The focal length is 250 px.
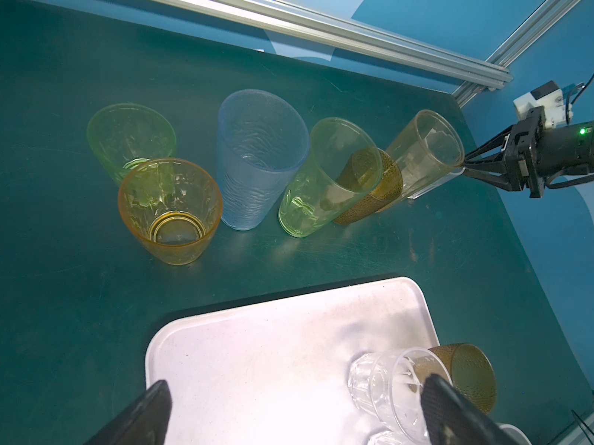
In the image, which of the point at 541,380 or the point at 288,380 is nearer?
the point at 288,380

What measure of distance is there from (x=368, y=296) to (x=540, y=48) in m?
0.656

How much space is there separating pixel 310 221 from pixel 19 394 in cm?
30.7

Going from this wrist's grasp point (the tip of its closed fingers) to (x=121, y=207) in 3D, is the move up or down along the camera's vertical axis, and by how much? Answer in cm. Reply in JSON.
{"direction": "up", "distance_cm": 7.0}

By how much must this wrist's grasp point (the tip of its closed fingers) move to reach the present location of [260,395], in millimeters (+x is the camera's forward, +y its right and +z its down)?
(170, -38, 118)

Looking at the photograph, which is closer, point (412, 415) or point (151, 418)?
point (151, 418)

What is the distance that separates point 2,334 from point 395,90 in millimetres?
725

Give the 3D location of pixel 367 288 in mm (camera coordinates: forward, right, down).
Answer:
(364, 105, 93)

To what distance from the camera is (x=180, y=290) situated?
27.4 centimetres

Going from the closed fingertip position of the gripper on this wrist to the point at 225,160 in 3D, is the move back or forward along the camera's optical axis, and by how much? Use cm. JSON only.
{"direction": "forward", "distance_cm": 13.7}

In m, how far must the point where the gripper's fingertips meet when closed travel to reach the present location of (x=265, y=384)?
0.210

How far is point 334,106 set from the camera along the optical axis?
0.497 meters

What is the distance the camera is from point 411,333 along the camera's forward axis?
363mm

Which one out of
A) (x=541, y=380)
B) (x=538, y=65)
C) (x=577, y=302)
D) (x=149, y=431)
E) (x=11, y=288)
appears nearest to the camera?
(x=149, y=431)

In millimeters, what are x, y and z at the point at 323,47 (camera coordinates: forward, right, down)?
(503, 51, -307)

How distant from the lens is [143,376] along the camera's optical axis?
0.759 ft

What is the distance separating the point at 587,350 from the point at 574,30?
59.6cm

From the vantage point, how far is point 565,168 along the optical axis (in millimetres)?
303

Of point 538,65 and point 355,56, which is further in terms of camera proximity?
point 538,65

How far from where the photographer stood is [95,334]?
0.759 ft

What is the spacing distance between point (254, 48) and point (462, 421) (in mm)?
542

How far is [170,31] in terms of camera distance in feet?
1.358

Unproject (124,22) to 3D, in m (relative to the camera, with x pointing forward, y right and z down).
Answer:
(0.388, -0.251, -0.270)

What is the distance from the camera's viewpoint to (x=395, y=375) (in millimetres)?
244

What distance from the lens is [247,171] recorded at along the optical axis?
215 millimetres

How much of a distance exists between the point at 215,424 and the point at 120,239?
0.209 meters

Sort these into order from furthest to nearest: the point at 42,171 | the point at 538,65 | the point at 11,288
the point at 538,65 → the point at 42,171 → the point at 11,288
